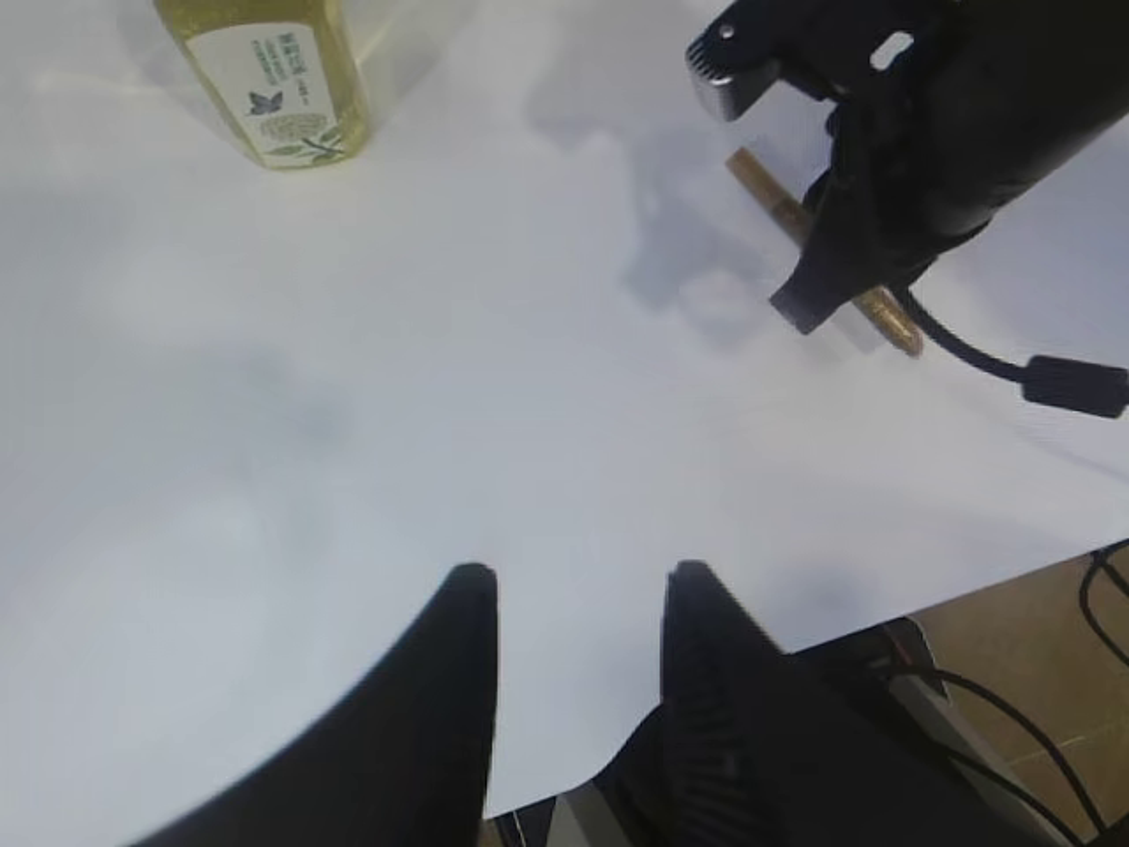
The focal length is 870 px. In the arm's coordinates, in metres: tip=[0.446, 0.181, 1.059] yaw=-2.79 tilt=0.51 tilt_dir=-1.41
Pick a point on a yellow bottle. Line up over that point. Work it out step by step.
Yellow bottle: at (272, 60)
Where the gripper would land: (507, 544)
Gap right in the image ~ -0.094 m
Gap up in the image ~ 0.182 m
Image right, in the arm's axes = (cos(yaw), sin(yaw)) = (cos(-2.79), sin(-2.79)) = (-0.939, -0.344)
Image up, in the arm's axes = (-sin(yaw), cos(yaw)) = (0.344, -0.939)
Move = gap right * image right + gap up * image up = -0.094 * (-0.939, -0.344) + 0.182 * (0.344, -0.939) = (0.151, -0.139) m
New position = tip + move = (0.446, 0.181) + (0.151, -0.139) = (0.597, 0.042) m
Distance to move = sqrt(0.151**2 + (-0.139)**2) = 0.205 m
Lined up before moving (within 0.02 m)? 0.205 >= 0.02, so no
